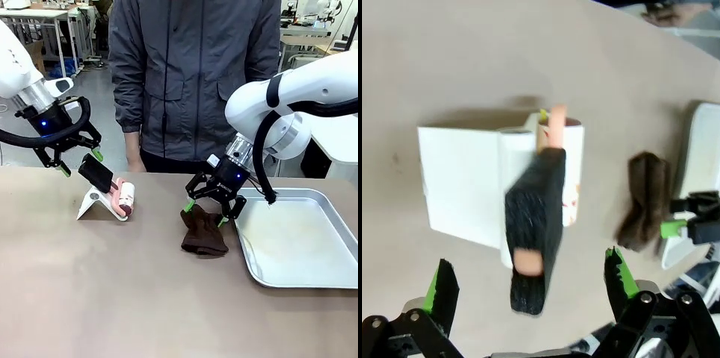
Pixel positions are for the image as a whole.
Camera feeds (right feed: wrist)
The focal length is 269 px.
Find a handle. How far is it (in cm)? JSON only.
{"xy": [536, 224], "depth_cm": 12.7}
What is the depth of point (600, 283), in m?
0.46
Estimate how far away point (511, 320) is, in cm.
38.4
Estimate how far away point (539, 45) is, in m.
0.24
